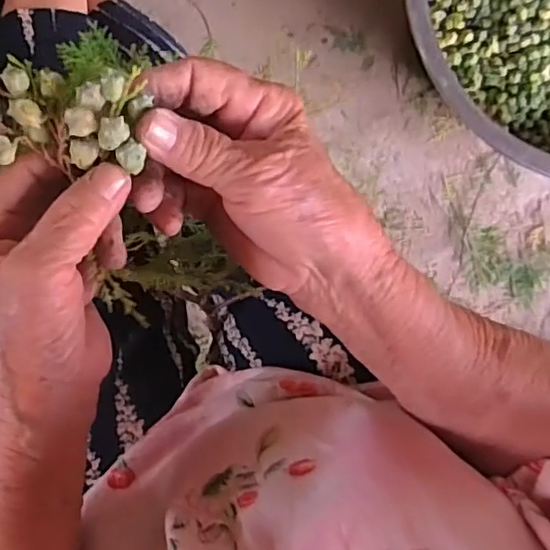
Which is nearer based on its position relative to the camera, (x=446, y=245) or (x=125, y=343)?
(x=125, y=343)

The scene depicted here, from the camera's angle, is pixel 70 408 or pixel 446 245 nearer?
pixel 70 408

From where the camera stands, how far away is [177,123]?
0.783ft

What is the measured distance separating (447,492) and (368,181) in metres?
0.561

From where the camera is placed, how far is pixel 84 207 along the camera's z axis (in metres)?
0.226

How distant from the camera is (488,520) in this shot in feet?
0.872

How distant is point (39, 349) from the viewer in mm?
227

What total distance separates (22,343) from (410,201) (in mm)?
651

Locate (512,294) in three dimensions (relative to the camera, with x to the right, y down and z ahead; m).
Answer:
(0.297, 0.026, 0.822)

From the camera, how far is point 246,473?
32.1 cm

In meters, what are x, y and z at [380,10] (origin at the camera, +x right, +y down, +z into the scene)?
(0.126, -0.335, 0.781)

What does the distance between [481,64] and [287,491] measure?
0.608m

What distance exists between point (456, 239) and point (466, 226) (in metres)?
0.021

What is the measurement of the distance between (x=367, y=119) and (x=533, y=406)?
557 millimetres

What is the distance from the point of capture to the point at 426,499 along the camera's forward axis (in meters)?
0.266

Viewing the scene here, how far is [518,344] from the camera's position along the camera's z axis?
11.94 inches

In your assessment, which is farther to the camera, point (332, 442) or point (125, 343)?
point (125, 343)

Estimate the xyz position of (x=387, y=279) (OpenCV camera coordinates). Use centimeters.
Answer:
(4.7, 0.2, 27.0)

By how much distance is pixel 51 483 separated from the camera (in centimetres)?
25.5

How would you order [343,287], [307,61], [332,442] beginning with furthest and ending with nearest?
[307,61] > [332,442] > [343,287]

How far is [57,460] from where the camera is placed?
0.836ft

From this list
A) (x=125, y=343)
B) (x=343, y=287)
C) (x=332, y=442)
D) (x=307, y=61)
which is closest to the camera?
(x=343, y=287)
